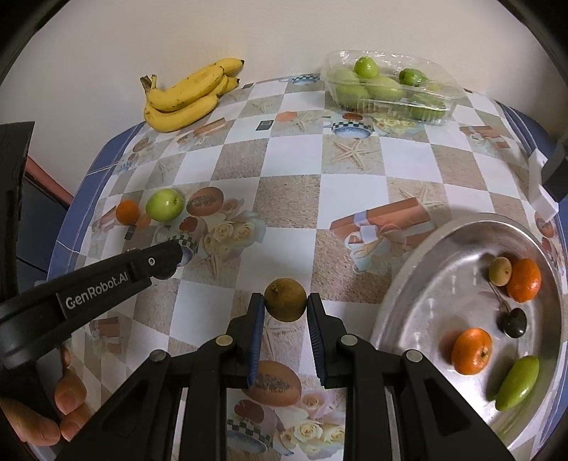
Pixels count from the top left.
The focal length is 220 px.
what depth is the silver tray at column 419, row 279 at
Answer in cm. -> 13.8
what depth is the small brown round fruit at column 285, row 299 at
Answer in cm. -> 11.6
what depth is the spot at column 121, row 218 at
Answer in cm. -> 24.7
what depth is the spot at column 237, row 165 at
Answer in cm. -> 25.1
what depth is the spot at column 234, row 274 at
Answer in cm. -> 19.8
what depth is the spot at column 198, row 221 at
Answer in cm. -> 23.4
